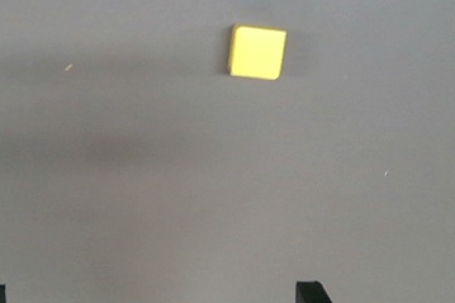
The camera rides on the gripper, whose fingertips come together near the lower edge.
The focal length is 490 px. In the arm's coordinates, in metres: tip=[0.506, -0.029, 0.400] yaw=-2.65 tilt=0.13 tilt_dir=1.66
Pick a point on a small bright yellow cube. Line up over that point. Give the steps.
Small bright yellow cube: at (259, 47)
Going straight down, the gripper lands at: (189, 82)
Error right in the picture ≈ 0.073 m
Error up in the picture ≈ 0.044 m
Picture right, in the arm's axes = (cos(yaw), sin(yaw)) = (cos(-2.65), sin(-2.65)) = (-0.882, -0.472)
Picture up, in the arm's axes = (-sin(yaw), cos(yaw)) = (0.472, -0.882)
Move = error right × picture right + error up × picture up = 0.073 × (-0.882, -0.472) + 0.044 × (0.472, -0.882) = (-0.044, -0.073) m
New position = tip + move = (0.506, -0.029) + (-0.044, -0.073) = (0.462, -0.102) m
Length of the move = √((-0.044)² + (-0.073)²) = 0.085 m
Lined up before the move (within 0.02 m)? 0.085 ≥ 0.02, so no
